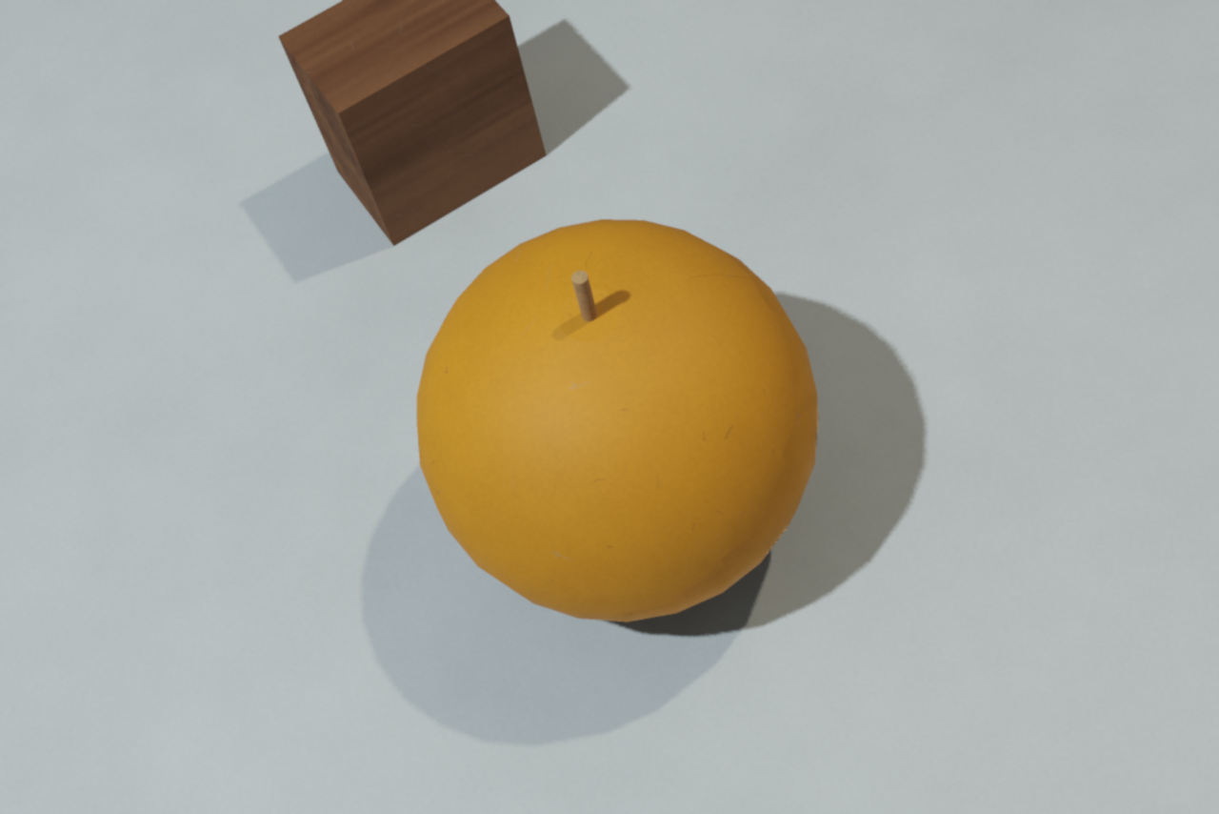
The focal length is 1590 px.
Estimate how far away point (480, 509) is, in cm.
25.5
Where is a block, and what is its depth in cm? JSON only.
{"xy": [416, 103], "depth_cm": 32.0}
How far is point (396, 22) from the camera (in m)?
0.32
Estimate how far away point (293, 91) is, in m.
0.38
